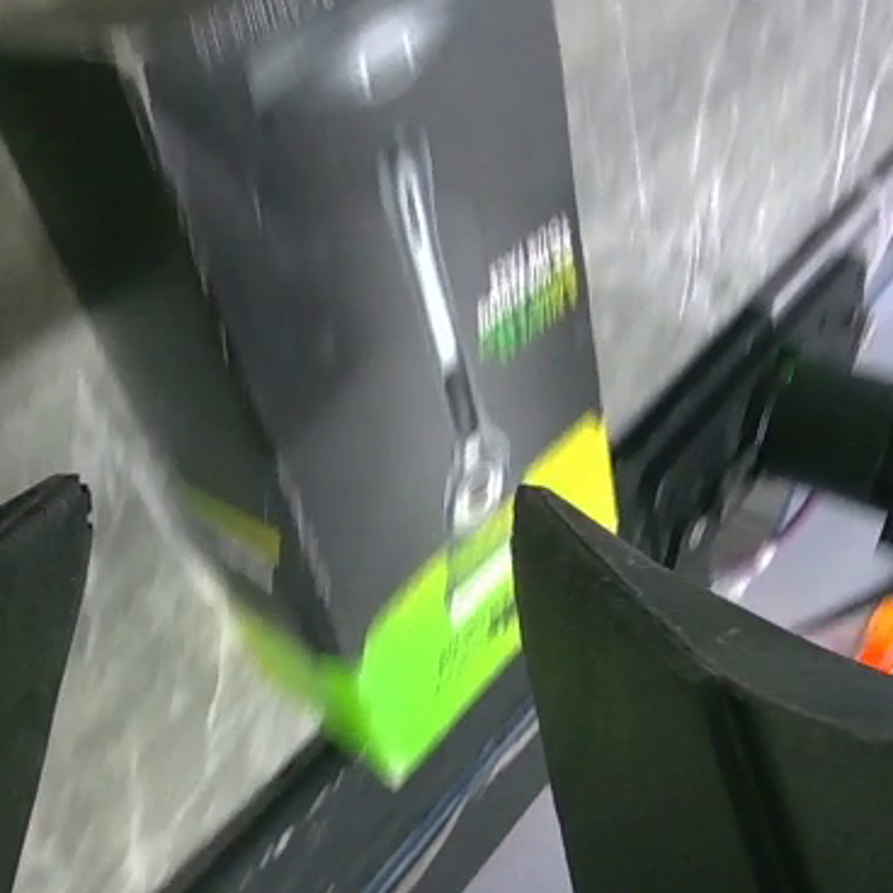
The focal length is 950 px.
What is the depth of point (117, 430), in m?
0.212
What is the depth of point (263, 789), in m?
0.285
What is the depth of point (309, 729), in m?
0.291
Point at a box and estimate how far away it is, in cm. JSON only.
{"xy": [287, 141], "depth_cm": 15.3}
